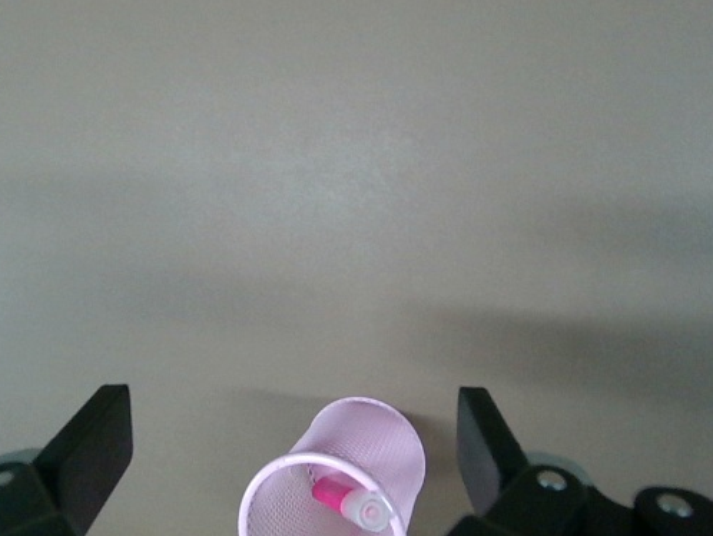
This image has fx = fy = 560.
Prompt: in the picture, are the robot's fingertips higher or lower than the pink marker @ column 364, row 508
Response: higher

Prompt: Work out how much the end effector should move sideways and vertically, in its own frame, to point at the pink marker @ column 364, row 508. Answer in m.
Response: 0.029m to the right, 0.109m down

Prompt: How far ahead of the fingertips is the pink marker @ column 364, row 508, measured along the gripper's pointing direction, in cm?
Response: 12.3cm

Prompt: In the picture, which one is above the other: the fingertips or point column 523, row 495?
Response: the fingertips

